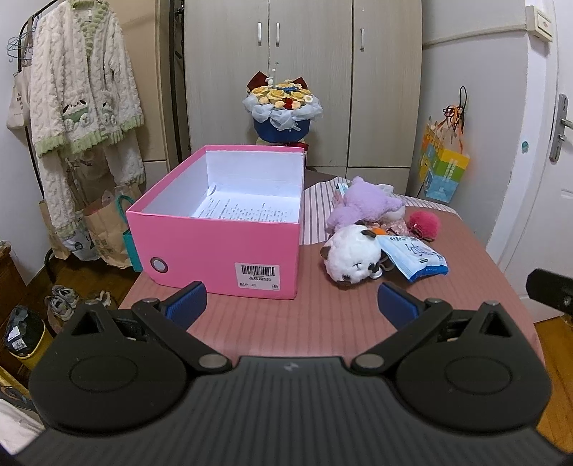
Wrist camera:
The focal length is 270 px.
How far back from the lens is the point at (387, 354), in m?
Somewhere near 0.062 m.
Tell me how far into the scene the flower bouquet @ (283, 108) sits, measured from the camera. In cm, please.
80.8 cm.
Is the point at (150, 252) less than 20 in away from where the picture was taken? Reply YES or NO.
YES
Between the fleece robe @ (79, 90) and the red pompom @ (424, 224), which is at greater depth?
Probably the fleece robe.
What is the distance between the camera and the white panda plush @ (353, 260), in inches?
Somewhere near 12.2 in.
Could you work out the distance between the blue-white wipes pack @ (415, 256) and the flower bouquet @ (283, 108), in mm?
I get 665 mm.
